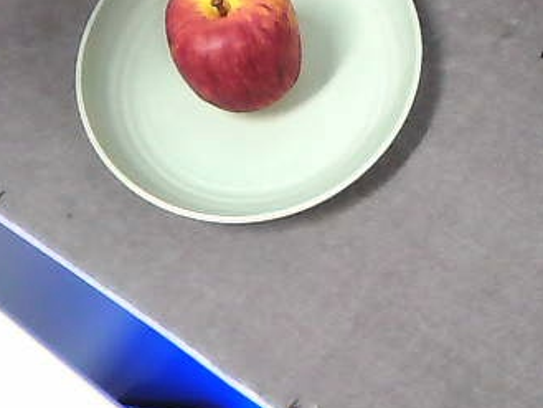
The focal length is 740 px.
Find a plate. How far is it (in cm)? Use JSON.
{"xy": [332, 99], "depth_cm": 43.4}
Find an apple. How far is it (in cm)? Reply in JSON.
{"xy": [233, 37], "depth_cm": 37.6}
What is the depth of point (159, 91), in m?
0.445
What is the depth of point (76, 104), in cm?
45.4
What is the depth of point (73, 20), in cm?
47.1
